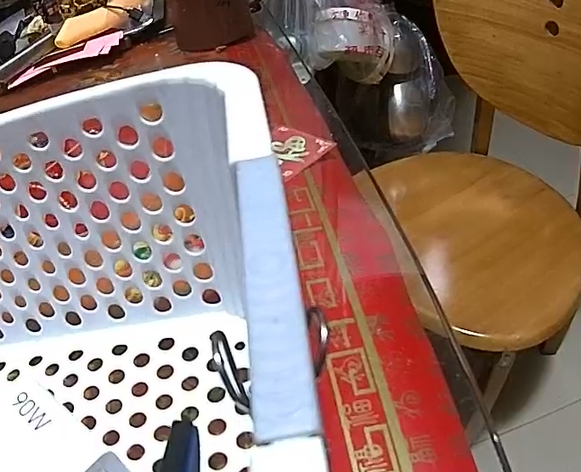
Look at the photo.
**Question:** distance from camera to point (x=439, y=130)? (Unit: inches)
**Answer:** I'd say 39.6 inches.

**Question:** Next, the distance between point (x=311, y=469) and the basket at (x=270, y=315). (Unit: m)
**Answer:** It's about 0.029 meters.

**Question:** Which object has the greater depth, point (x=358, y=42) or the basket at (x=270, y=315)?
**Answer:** Point (x=358, y=42) is farther.

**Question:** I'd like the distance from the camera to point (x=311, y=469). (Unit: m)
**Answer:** 0.068 meters, roughly.

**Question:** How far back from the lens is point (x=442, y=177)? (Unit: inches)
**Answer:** The camera is 36.3 inches from point (x=442, y=177).

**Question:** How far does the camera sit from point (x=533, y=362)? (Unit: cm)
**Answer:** It's 104.8 centimeters away.

